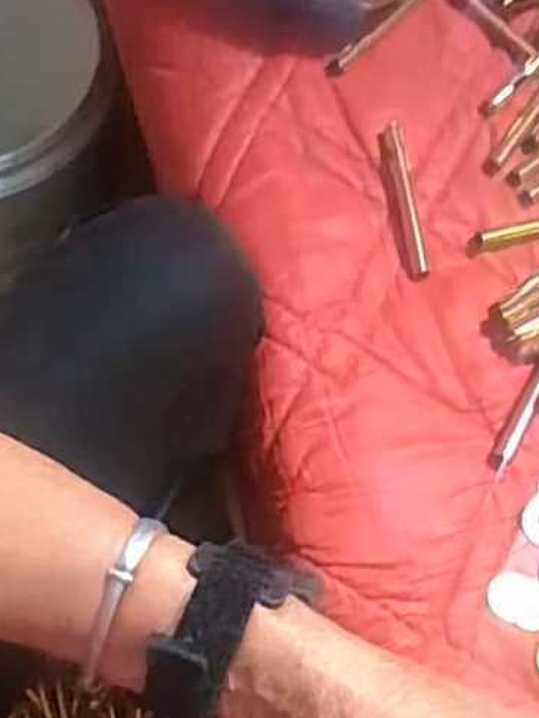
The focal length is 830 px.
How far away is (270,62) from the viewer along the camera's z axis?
470mm

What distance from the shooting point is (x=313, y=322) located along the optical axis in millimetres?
409

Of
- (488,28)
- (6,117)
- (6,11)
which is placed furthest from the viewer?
(6,117)

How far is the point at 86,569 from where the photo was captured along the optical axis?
0.276m

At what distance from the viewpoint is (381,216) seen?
1.467ft

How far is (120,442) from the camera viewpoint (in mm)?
390

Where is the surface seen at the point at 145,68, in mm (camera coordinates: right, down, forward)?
(-74, -172, 499)

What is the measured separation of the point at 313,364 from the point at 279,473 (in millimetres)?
57

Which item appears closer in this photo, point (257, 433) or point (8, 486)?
point (8, 486)

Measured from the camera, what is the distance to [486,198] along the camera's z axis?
46.4 cm

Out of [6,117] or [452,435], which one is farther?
[6,117]

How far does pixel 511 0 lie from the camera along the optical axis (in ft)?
1.657

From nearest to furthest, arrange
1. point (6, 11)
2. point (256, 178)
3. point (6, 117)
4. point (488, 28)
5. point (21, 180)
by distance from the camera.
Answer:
point (256, 178) < point (488, 28) < point (21, 180) < point (6, 11) < point (6, 117)

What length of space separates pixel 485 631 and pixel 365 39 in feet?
1.073

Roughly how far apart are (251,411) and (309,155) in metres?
0.146

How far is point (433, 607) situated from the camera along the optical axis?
14.30 inches

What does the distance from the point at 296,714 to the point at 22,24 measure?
28.02 inches

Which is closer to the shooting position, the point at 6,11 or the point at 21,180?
the point at 21,180

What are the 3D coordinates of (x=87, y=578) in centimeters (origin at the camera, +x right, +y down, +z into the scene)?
(-6.2, 7.5, 27.6)

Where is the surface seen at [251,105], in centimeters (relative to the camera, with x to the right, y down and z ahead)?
(-1.0, -13.9, 46.3)

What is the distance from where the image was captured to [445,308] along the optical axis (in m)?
0.431

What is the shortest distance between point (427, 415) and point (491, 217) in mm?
127

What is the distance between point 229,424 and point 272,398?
0.96 inches
